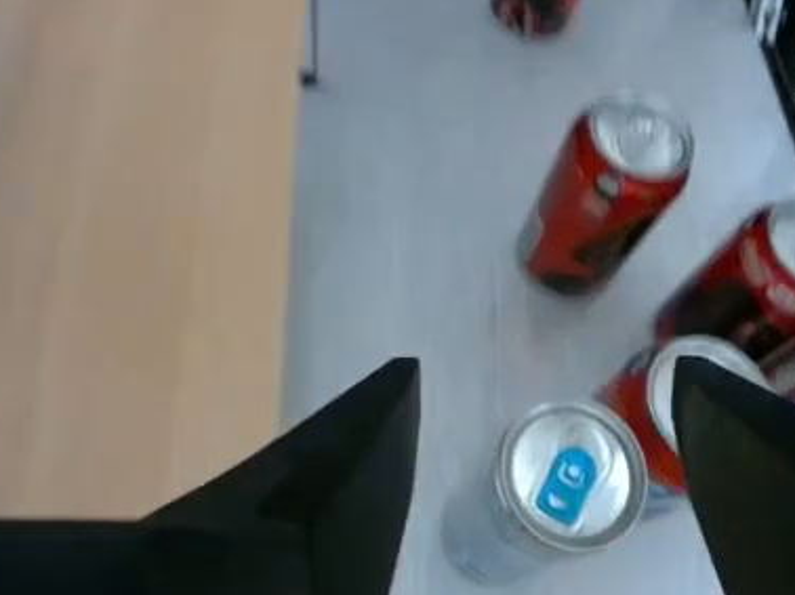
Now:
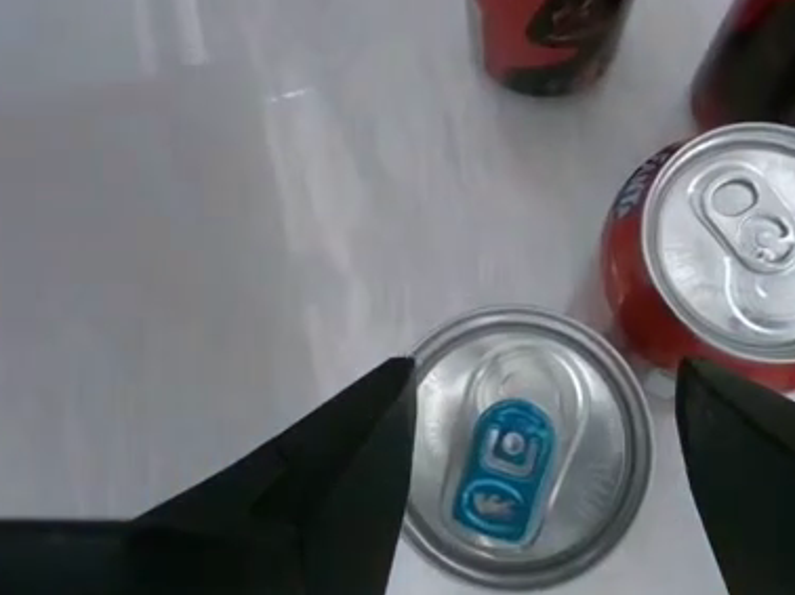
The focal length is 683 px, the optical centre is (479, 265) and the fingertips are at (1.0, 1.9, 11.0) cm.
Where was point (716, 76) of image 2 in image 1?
[675, 310]
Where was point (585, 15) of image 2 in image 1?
[607, 255]
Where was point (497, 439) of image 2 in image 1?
[566, 467]
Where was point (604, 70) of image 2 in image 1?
[602, 289]
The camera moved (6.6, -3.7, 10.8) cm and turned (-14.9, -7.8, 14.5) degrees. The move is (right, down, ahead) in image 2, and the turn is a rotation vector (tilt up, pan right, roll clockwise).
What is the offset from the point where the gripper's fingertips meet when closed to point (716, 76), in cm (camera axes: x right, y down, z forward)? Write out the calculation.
Match in image 1: (675, 310)
Lens distortion: small
With the camera's turn undone = (675, 310) rotated by (14.9, 7.8, -14.5) degrees = (769, 62)
Shift in x = 769 - 716 = 53 px
Pixels from centre = 769 - 479 = 290 px
Depth = (focal length * move right - pixels from centre * move ahead) / shift = (683 * 6.6 - 290 * 10.8) / 53 = (4507.8 - 3132) / 53 = 1375.8 / 53 = 26.0 cm
Right of the camera = (x - centre x) * depth / focal length = (716 - 479) * 26.0 / 683 = 9.0 cm
Down from the camera = (y - centre y) * depth / focal length = (76 - 265) * 26.0 / 683 = -7.2 cm
From the fingertips = (right, down, depth) - fingertips = (9.0, -7.2, 26.0) - (1.0, 1.9, 11.0) = (8.0, -9.1, 15.0) cm
Between the fingers? no
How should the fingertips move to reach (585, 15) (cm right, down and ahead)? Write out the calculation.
Match in image 1: (607, 255)
Lens distortion: small
With the camera's turn undone = (607, 255) rotated by (14.9, 7.8, -14.5) degrees = (683, 23)
Shift in x = 683 - 585 = 98 px
Pixels from centre = 683 - 479 = 204 px
Depth = (focal length * move right - pixels from centre * move ahead) / shift = (683 * 6.6 - 204 * 10.8) / 98 = (4507.8 - 2203.2) / 98 = 2304.6 / 98 = 23.5 cm
Right of the camera = (x - centre x) * depth / focal length = (585 - 479) * 23.5 / 683 = 3.6 cm
Down from the camera = (y - centre y) * depth / focal length = (15 - 265) * 23.5 / 683 = -8.6 cm
From the fingertips = (right, down, depth) - fingertips = (3.6, -8.6, 23.5) - (1.0, 1.9, 11.0) = (2.6, -10.5, 12.5) cm
Between the fingers? no
